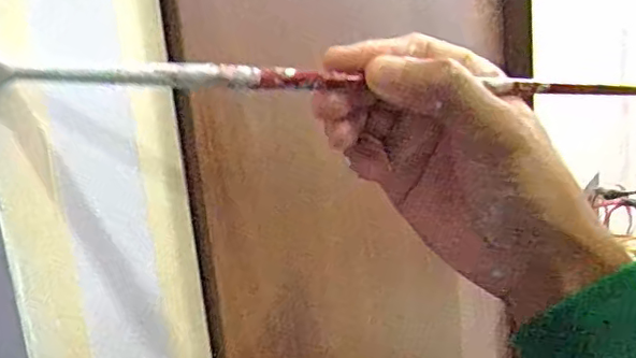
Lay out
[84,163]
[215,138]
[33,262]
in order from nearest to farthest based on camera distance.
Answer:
[33,262], [84,163], [215,138]

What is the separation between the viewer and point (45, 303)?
0.732ft

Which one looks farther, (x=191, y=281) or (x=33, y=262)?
(x=191, y=281)

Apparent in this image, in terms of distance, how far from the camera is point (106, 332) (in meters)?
0.248

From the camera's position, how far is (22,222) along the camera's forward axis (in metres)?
0.216

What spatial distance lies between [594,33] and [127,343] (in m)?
1.014

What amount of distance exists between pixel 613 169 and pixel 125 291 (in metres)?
0.944

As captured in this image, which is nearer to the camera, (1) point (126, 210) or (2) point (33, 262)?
(2) point (33, 262)

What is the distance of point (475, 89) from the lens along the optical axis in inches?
9.25

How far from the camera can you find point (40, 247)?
222mm

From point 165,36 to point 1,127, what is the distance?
83 millimetres

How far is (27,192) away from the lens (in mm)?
218

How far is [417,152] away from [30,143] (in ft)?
0.555

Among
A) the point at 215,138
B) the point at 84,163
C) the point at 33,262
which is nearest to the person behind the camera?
the point at 33,262

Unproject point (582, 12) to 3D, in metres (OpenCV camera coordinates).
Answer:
(0.461, -0.290, 1.089)

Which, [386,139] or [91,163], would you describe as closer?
[91,163]

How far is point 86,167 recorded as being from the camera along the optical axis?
246 millimetres

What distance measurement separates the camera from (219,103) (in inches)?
11.27

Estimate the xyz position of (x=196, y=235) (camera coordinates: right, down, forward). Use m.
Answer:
(-0.057, 0.027, 0.288)

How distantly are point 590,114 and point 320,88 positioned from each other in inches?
35.17

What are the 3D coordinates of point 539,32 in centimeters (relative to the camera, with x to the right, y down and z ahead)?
(36.2, -23.8, 102.0)

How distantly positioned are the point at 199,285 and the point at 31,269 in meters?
0.087

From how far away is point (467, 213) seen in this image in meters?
0.272
